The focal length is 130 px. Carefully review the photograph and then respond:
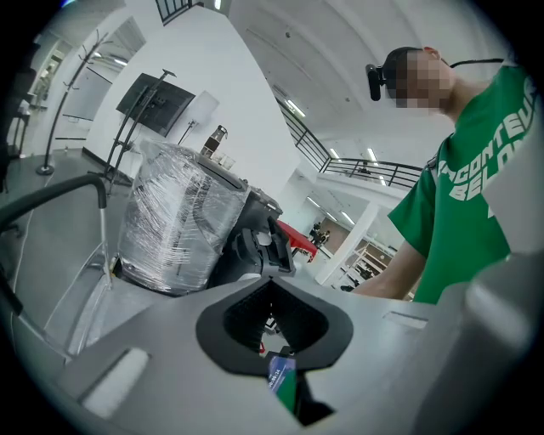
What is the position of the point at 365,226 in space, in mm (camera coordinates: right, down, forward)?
(2122, 230, 2524)

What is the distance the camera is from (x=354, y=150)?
5.629 meters

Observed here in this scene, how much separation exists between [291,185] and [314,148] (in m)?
1.797

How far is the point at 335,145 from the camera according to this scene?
640.7 cm

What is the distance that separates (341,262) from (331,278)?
518 millimetres

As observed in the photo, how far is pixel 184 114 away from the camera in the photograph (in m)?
1.256

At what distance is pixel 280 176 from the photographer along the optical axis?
2.417m

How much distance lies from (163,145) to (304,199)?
607.2cm

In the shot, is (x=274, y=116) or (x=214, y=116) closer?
(x=214, y=116)

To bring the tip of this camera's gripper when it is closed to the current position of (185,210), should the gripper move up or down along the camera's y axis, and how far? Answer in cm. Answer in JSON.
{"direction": "up", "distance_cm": 8.4}

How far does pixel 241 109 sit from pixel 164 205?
199.4cm

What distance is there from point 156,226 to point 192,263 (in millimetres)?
309

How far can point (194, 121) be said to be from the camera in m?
1.356

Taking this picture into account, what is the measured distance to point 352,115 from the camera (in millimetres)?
4004

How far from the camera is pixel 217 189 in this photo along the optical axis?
633 mm

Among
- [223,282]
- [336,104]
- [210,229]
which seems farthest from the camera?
[336,104]

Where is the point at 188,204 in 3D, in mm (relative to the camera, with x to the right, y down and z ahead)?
(-416, -60, 586)

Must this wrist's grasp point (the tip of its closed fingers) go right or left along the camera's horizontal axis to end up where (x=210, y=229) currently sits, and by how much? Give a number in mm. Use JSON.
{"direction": "left", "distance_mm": 357}

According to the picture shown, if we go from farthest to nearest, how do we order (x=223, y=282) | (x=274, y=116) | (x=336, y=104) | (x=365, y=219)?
(x=336, y=104) → (x=365, y=219) → (x=274, y=116) → (x=223, y=282)

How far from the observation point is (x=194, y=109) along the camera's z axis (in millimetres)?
1178

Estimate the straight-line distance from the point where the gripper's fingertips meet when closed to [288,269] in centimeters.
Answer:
101.8

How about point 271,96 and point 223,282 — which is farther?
point 271,96

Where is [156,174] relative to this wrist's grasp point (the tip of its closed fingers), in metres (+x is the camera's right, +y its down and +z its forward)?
(-0.546, -0.251, 0.367)

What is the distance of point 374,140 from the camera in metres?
4.175

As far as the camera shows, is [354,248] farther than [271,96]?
Yes

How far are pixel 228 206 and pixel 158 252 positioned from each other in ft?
1.618

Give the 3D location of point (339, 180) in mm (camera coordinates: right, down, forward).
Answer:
(2083, -1084, 3564)
